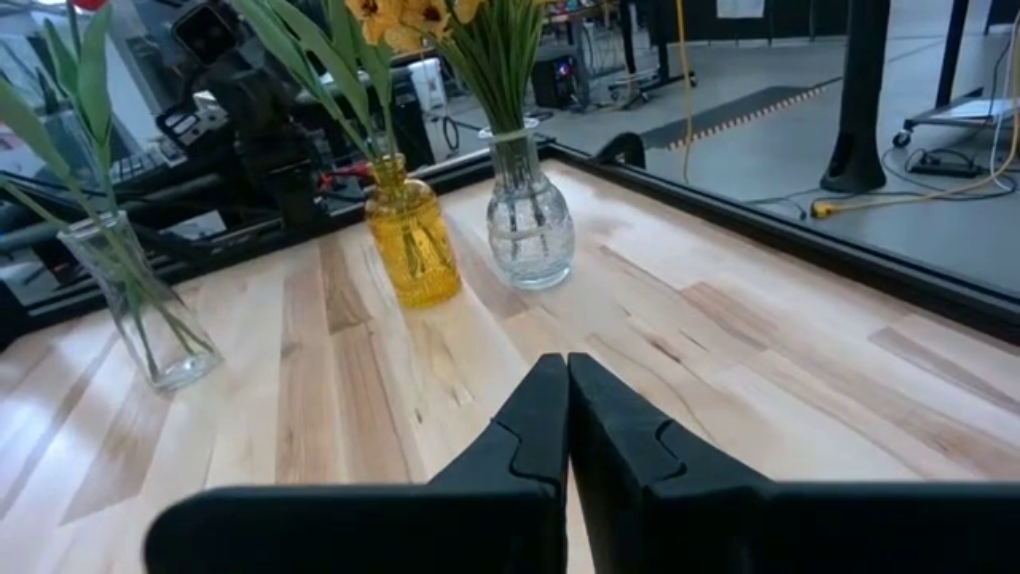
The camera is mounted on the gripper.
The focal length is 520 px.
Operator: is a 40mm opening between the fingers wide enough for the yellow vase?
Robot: No.
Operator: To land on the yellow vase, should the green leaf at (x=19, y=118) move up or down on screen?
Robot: down
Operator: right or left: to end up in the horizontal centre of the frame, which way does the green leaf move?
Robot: right
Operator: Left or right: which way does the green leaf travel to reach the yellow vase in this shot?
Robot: right
